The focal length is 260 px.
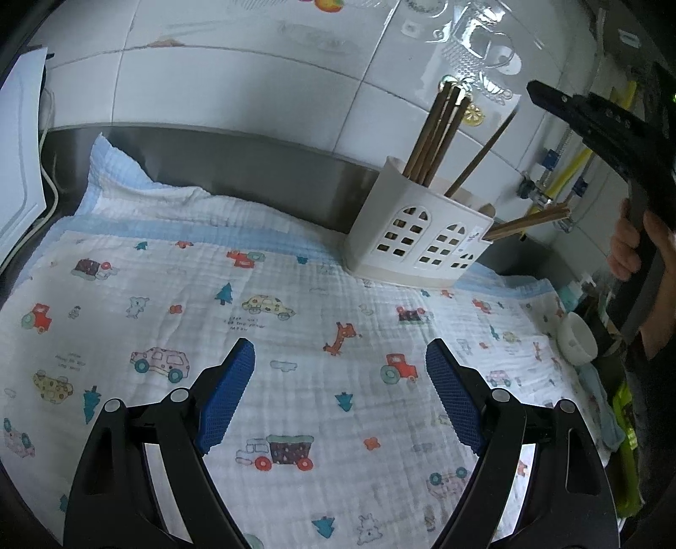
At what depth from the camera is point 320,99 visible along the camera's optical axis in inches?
10.65

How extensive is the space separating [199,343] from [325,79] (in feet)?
1.036

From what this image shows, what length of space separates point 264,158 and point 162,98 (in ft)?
0.558

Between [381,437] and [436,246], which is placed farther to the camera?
[436,246]

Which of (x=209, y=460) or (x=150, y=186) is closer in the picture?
(x=209, y=460)

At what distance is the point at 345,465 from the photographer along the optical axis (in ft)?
0.512

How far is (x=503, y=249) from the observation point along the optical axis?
0.492 metres

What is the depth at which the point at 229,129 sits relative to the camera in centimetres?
27.1

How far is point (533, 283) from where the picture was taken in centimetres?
48.1

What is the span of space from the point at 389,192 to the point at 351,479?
0.864 feet

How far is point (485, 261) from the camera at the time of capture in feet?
1.652

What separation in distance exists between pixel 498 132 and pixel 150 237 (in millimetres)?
516

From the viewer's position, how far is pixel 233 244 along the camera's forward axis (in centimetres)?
28.7

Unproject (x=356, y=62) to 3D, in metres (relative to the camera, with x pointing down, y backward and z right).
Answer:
(-0.256, -0.241, 0.020)

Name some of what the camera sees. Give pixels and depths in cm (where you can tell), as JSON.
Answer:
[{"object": "white bowl", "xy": [576, 338]}, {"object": "printed cloth", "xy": [253, 320], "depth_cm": 22.5}, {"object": "green rack", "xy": [627, 443]}, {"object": "white slotted utensil holder", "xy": [416, 236], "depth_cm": 28.9}]

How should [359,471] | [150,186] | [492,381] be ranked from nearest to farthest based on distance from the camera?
1. [359,471]
2. [150,186]
3. [492,381]

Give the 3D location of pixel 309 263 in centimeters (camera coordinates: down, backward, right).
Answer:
(-1.2, -31.4, -3.8)

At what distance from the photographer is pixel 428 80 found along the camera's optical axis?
0.869 feet
